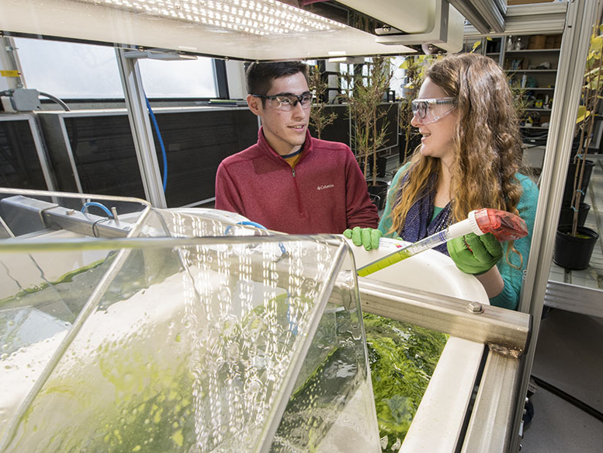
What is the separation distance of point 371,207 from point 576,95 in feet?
3.30

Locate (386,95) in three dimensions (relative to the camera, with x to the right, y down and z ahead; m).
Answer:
(1.18, -1.82, 4.90)

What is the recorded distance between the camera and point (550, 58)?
6.10m

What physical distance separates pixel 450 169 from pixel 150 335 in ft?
3.87

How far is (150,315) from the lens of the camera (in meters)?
0.47

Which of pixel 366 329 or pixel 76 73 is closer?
pixel 366 329

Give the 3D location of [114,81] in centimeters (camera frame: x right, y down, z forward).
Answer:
(-96, -75, 180)

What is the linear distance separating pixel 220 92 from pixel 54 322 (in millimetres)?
1862

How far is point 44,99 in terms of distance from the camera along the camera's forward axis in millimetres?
1960

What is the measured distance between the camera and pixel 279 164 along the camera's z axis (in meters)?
1.51

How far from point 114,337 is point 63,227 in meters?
0.63

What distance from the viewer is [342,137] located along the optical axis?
419 cm

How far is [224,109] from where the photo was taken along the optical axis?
2.50 m

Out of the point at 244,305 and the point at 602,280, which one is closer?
the point at 244,305

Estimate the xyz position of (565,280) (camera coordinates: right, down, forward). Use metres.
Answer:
(1.60, 0.32, 2.13)

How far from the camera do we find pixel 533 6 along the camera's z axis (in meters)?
0.69

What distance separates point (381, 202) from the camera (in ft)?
10.9

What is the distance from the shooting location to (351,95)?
10.2 ft

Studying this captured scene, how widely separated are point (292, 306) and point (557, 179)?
62 cm

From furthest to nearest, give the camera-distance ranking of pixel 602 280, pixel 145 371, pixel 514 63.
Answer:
pixel 514 63
pixel 602 280
pixel 145 371

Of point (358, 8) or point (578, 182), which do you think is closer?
point (358, 8)

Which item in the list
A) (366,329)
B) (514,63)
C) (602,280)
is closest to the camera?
(366,329)

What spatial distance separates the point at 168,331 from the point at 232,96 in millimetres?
1899
